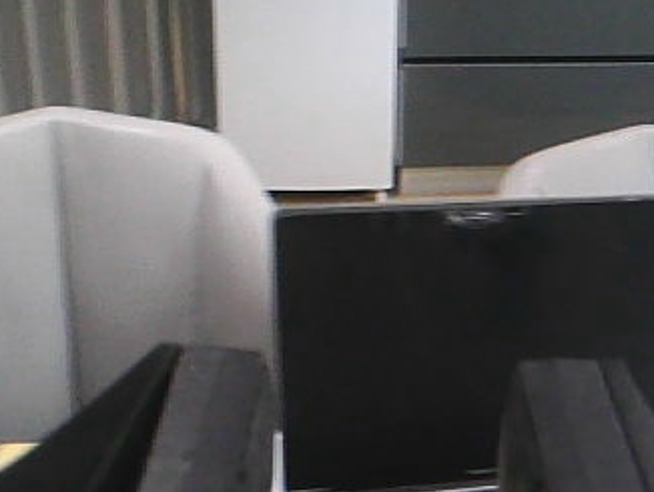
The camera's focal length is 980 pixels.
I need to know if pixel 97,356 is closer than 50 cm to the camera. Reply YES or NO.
NO.
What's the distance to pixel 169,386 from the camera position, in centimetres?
10.7 cm.
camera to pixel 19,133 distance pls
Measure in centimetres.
100.9 cm.
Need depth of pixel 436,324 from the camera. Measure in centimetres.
68.4 cm.
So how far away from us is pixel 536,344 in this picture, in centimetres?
69.7 cm.
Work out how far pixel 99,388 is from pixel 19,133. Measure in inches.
10.7 in.
